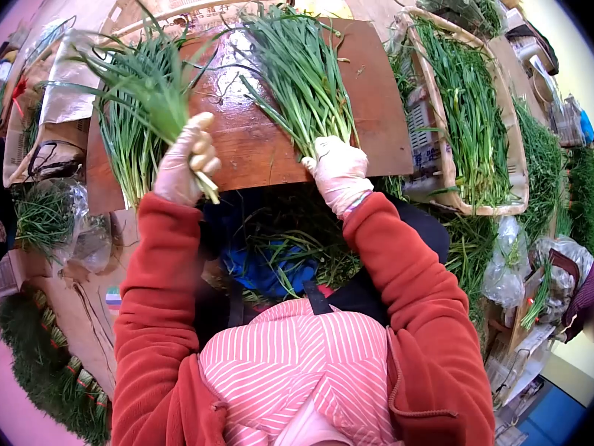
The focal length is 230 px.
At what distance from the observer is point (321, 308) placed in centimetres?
36.6

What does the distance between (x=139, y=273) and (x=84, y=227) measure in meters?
0.667

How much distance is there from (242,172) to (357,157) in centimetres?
21.2

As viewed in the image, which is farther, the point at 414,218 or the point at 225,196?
the point at 225,196

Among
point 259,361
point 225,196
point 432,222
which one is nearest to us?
point 259,361

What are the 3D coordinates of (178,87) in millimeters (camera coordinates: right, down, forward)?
(-249, -293, 376)

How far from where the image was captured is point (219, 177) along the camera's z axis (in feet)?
1.336

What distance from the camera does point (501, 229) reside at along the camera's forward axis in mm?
798

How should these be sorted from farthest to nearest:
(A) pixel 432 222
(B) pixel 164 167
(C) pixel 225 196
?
(C) pixel 225 196, (A) pixel 432 222, (B) pixel 164 167

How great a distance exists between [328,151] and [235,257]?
17.62 inches

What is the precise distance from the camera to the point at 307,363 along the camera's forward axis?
7.60 inches

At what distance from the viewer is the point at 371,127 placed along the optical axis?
16.30 inches

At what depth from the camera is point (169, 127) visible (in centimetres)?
24.3

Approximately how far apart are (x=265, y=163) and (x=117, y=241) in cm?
77.2

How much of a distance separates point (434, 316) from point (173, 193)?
0.352 metres

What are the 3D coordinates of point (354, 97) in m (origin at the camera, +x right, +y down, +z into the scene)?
(0.119, -0.256, 0.405)

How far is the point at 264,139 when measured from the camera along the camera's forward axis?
1.324 feet

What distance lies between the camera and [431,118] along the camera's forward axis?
462 mm

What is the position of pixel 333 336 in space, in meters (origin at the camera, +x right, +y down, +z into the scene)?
(0.041, 0.123, 0.224)

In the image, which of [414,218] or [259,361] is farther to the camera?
[414,218]

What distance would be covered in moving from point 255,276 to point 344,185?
463mm

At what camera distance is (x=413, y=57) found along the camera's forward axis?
1.487 feet
